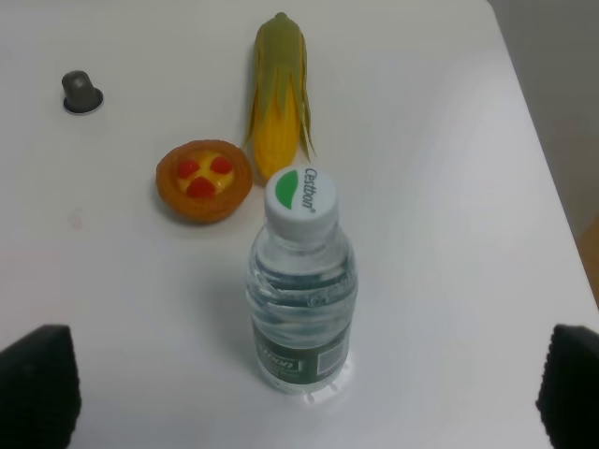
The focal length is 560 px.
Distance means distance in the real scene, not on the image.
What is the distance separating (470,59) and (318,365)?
1.291 feet

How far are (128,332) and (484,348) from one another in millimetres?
247

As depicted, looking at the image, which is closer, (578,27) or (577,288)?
(577,288)

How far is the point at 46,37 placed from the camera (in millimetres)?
602

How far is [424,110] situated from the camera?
1.752 feet

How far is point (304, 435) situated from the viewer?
35.5 centimetres

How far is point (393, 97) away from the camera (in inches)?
21.49

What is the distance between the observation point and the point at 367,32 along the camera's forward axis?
610 mm

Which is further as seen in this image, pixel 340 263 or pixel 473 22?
pixel 473 22

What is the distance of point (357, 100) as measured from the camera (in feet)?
1.781

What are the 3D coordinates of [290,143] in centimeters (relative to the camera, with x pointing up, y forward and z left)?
(7.0, 46.3, 0.6)

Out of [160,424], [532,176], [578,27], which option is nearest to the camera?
[160,424]

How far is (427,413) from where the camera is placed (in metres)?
0.363

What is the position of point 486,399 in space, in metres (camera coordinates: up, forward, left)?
(-0.111, 0.369, -0.122)

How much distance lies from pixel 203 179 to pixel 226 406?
0.556 feet

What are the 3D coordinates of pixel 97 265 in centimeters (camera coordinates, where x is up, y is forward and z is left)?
(-2.8, 43.0, 15.1)

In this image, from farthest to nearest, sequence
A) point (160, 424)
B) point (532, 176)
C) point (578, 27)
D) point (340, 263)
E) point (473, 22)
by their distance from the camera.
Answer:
1. point (578, 27)
2. point (473, 22)
3. point (532, 176)
4. point (160, 424)
5. point (340, 263)

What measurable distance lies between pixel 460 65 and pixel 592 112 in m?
0.524

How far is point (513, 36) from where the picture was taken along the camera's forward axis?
803 millimetres

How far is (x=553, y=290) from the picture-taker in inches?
16.44

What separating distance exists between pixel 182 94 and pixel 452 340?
0.336m

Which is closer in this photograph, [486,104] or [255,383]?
[255,383]

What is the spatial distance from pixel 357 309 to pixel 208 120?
234mm
